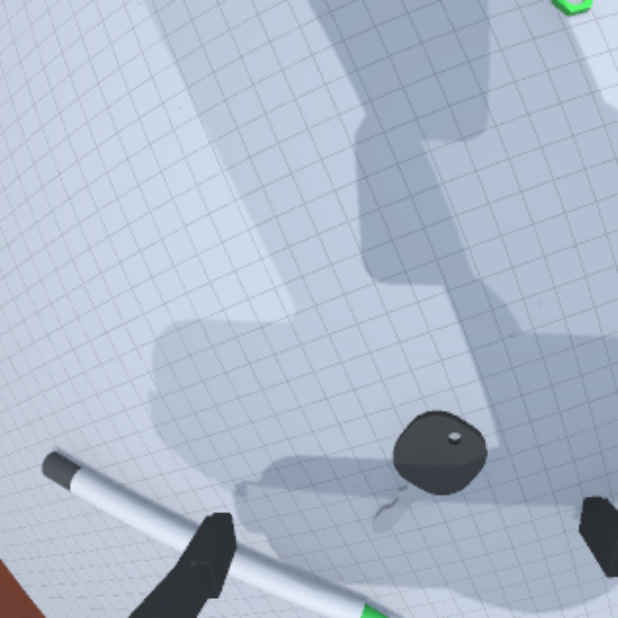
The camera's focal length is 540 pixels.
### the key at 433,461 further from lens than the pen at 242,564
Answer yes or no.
No

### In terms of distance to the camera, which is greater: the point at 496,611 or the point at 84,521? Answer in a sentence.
Between the point at 496,611 and the point at 84,521, the greater distance from the camera belongs to the point at 84,521.

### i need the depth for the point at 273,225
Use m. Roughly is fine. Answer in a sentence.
From the viewpoint of this photo, the point at 273,225 is 0.14 m away.

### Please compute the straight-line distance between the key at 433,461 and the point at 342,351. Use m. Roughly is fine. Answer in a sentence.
Going straight from the key at 433,461 to the point at 342,351 covers 0.04 m.

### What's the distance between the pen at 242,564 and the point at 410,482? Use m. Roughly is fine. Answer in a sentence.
The segment joining the pen at 242,564 and the point at 410,482 has a length of 0.07 m.

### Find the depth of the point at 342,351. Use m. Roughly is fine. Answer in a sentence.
The point at 342,351 sits 0.15 m from the camera.

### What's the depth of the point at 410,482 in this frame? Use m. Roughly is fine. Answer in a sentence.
The point at 410,482 lies at roughly 0.15 m from the camera.

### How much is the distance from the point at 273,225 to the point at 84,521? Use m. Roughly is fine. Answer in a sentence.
Measured in 3D, the distance from the point at 273,225 to the point at 84,521 is 0.15 m.

